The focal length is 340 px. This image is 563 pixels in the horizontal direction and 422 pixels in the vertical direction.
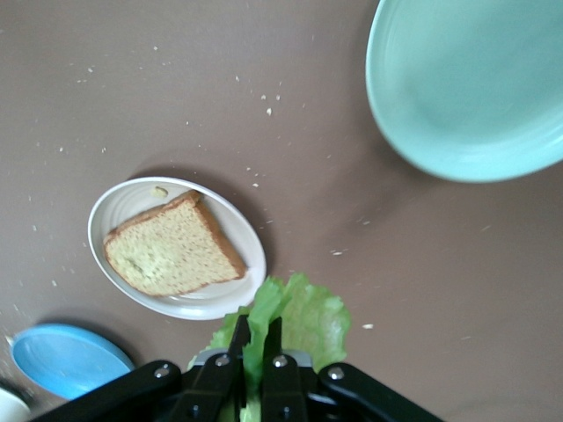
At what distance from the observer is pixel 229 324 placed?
155 mm

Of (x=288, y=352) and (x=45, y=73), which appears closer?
(x=288, y=352)

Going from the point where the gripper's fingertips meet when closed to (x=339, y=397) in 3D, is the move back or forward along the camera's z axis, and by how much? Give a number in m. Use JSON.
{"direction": "back", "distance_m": 0.063}

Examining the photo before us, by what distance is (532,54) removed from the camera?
0.829ft

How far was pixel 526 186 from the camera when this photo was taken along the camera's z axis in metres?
0.313

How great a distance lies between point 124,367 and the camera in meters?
0.512

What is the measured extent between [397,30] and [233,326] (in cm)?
23.5

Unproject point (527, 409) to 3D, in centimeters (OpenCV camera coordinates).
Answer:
(35.4, 28.7, 49.2)

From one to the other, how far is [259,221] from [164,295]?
15.9 centimetres

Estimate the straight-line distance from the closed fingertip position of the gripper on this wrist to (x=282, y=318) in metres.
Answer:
0.015

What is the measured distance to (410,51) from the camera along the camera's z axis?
10.15 inches

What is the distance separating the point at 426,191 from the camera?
12.86 inches

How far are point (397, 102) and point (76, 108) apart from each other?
0.295 meters

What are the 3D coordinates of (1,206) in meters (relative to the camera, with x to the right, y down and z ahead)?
(-0.336, -0.008, 0.401)

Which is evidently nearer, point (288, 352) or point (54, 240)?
point (288, 352)

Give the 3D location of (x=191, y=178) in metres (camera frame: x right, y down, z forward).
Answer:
(-0.095, -0.035, 0.351)

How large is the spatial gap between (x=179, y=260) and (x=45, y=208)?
173 mm

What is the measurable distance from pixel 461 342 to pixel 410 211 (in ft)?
0.716

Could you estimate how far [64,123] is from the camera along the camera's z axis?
1.094 feet

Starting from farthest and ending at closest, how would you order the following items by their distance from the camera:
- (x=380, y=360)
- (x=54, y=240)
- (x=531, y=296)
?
(x=380, y=360) > (x=54, y=240) > (x=531, y=296)

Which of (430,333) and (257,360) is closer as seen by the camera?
(257,360)

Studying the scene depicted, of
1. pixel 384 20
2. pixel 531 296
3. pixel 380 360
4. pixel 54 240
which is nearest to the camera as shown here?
pixel 384 20

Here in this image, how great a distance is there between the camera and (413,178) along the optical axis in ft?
1.054

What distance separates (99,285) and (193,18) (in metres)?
0.361

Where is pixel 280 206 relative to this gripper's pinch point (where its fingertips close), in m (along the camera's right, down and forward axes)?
(0.007, -0.066, 0.192)

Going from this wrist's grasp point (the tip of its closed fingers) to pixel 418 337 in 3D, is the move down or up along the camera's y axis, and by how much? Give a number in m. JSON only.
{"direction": "down", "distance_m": 0.102}

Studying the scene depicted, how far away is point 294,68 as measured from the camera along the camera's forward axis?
0.921 feet
